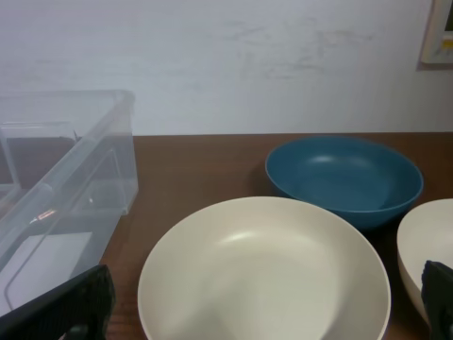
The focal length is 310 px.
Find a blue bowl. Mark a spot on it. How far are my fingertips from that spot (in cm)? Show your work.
Where the fingertips would meet: pixel (259, 281), depth ≈ 9.5 cm
Blue bowl: pixel (343, 174), depth ≈ 47.9 cm
Forward = object depth - fingertip depth = 47.9 - 9.5 = 38.4 cm
Right of the fingertips ≈ 13.1 cm
Down from the fingertips ≈ -2.7 cm
Total distance = √(forward² + right² + down²) = √(38.4² + 13.1² + (-2.7)²) = 40.7 cm
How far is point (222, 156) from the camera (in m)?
0.539
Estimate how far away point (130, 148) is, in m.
0.403
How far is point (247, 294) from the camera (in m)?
0.289
